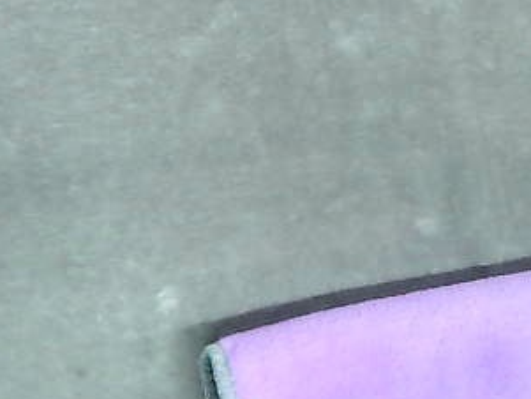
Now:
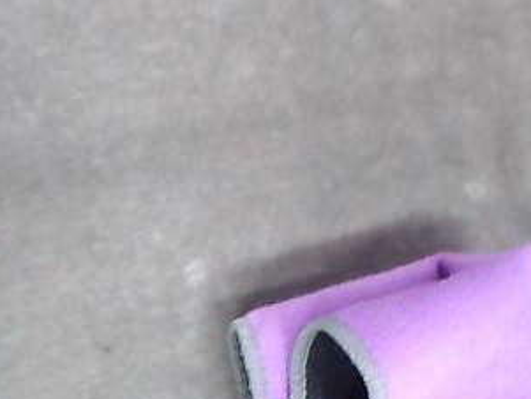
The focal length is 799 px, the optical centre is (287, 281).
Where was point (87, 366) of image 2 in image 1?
[60, 389]
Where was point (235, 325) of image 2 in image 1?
[207, 350]
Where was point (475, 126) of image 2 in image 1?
[426, 166]
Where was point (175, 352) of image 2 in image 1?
[147, 376]
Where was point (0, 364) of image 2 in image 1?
out of view
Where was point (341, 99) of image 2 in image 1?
[304, 138]
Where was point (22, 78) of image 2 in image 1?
[0, 107]
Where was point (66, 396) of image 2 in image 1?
out of view
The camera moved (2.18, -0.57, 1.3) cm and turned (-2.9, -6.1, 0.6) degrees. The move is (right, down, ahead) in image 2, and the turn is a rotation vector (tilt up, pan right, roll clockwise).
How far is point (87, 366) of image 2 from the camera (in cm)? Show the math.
In image 1: (60, 389)
Lens distortion: small
Without the rotation = (60, 389) rotated by (2.9, 6.1, -0.6) degrees = (151, 348)
Disparity in x = 151 - 87 = 64 px
Pixels from centre = 151 - 287 = -136 px
Depth = (focal length * move right - pixels from centre * move ahead) / disparity = (799 * 2.18 - (-136) * 1.3) / 64 = (1741.82 - (-176.8)) / 64 = 1918.62 / 64 = 30.0 cm
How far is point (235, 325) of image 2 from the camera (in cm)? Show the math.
In image 1: (207, 350)
Lens distortion: small
Without the rotation = (207, 350) rotated by (2.9, 6.1, -0.6) degrees = (293, 310)
Disparity in x = 293 - 235 = 58 px
Pixels from centre = 293 - 287 = 6 px
Depth = (focal length * move right - pixels from centre * move ahead) / disparity = (799 * 2.18 - 6 * 1.3) / 58 = (1741.82 - 7.8) / 58 = 1734.02 / 58 = 29.9 cm
